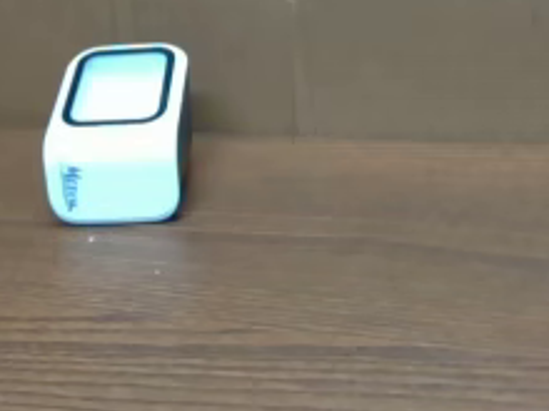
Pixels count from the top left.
the spot at <388, 135> depth estimate - 25 in
which nearer the spot at <193, 272> vs the spot at <3, 203> - the spot at <193, 272>
range to the spot at <542, 61> - 23 in
camera range to the spot at <3, 38> - 27 in
distance camera to the spot at <298, 230> - 20 in
camera range to the spot at <76, 262> - 20 in
